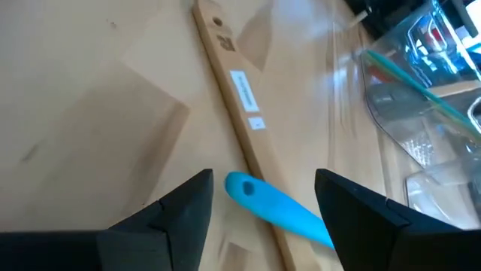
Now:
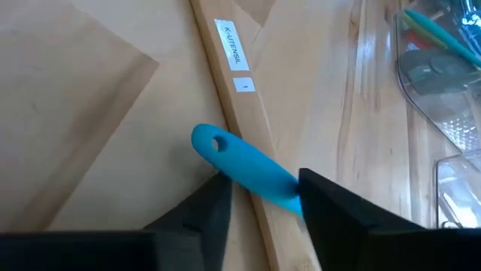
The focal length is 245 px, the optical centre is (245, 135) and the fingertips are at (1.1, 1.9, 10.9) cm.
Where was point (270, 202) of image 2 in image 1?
[289, 231]
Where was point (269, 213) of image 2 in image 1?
[289, 241]
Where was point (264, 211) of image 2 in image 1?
[286, 240]
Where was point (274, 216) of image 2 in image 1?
[293, 243]
